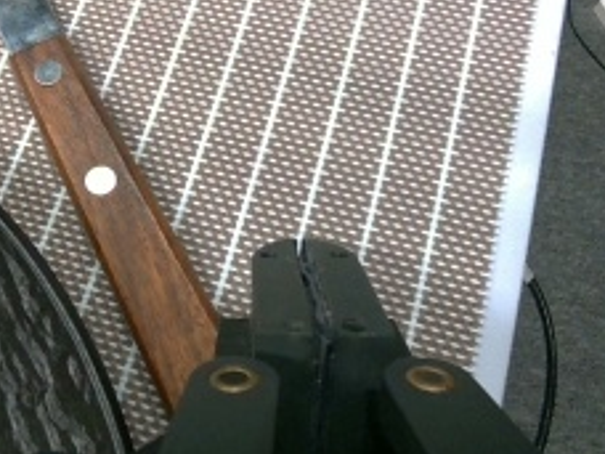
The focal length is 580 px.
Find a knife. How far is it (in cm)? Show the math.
Position in the image: (110, 219)
Endpoints: (58, 174), (123, 144)
Size in the image = √((123 − 58)² + (174 − 144)²) = 72 px
Physical size ≈ 1.4 cm
Depth = focal length × physical size / size in the image = 580 × 1.4 / 72 = 11.3 cm
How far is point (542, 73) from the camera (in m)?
0.127
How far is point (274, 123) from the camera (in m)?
0.125
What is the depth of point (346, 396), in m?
0.074
